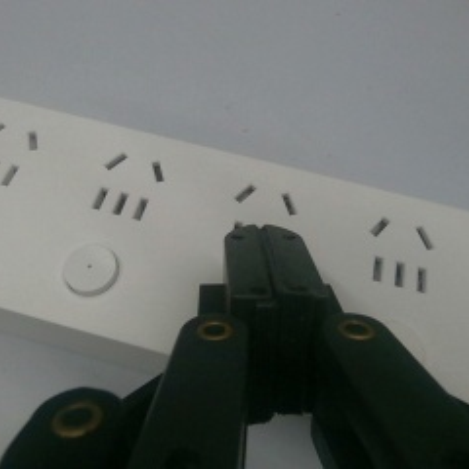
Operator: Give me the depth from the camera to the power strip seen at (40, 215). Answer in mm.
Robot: 122 millimetres
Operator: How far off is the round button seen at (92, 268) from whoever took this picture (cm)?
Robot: 11.4 centimetres
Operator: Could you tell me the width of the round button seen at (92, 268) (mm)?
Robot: 14 millimetres
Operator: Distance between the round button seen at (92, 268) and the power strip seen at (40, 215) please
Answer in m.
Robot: 0.024 metres
